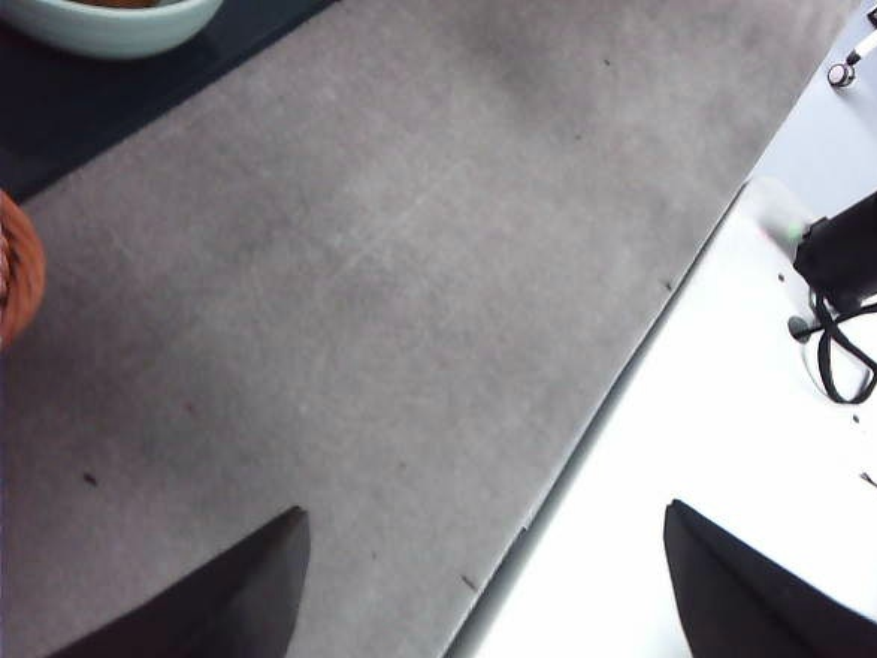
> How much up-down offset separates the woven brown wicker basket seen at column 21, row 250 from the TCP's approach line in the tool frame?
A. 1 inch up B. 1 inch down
A
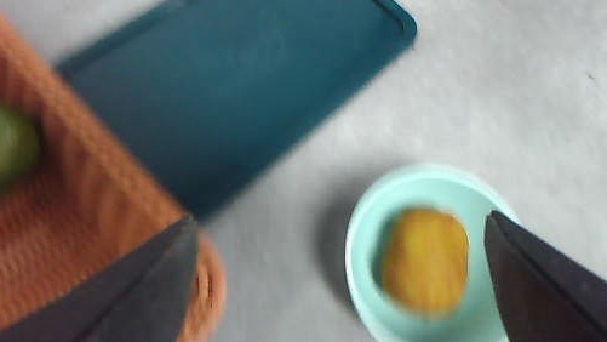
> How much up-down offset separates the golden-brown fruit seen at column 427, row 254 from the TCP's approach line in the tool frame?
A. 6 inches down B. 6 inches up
A
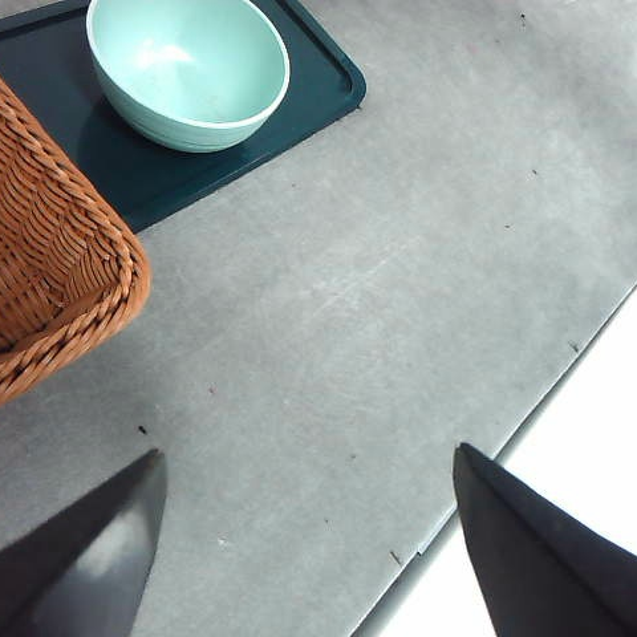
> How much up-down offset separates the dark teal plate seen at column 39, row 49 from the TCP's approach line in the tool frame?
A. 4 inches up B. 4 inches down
A
